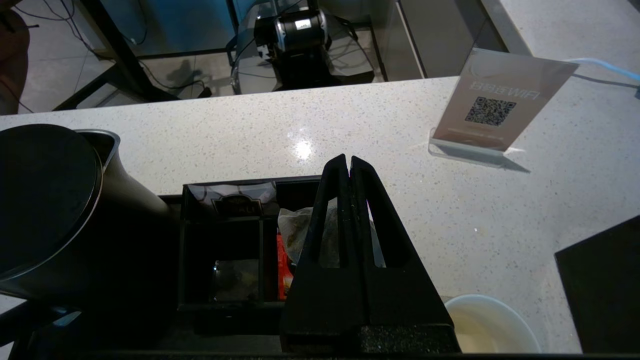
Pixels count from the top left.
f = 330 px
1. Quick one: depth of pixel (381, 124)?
approx. 47.4 cm
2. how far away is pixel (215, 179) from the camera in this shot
approx. 44.2 cm
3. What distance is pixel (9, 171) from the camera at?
approx. 23.7 cm
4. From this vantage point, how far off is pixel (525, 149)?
approx. 44.4 cm
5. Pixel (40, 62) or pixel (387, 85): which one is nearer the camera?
pixel (387, 85)
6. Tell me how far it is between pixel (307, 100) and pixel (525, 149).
approx. 31.6 cm
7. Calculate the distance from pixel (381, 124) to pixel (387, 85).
approx. 7.8 cm
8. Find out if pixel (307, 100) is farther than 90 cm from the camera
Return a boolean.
false
